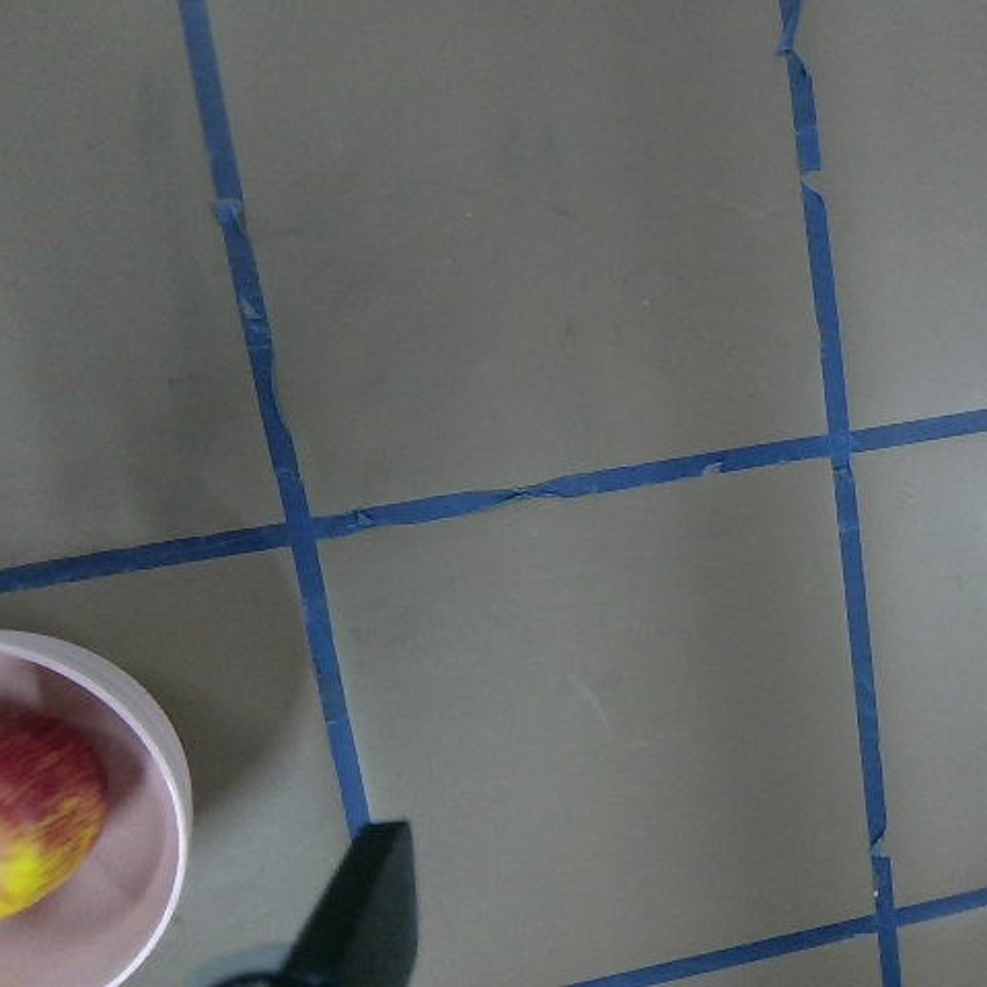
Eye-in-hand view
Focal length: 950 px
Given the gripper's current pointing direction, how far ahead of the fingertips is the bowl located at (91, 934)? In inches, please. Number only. 8.2
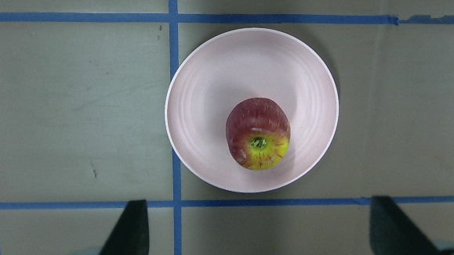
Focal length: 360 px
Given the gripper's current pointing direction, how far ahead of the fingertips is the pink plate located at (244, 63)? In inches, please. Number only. 10.6
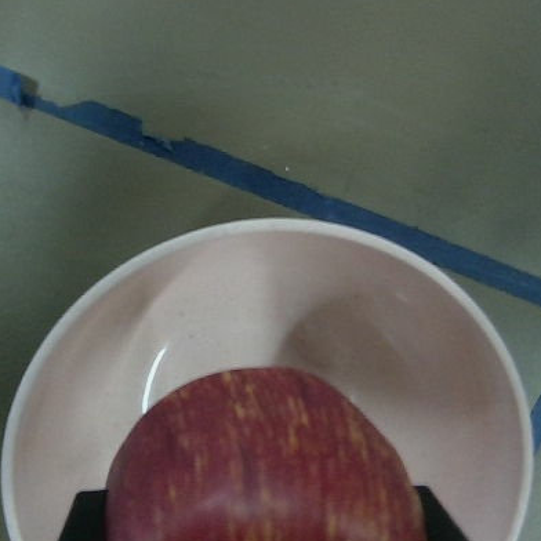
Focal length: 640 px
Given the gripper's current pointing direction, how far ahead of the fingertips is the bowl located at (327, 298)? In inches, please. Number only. 3.0
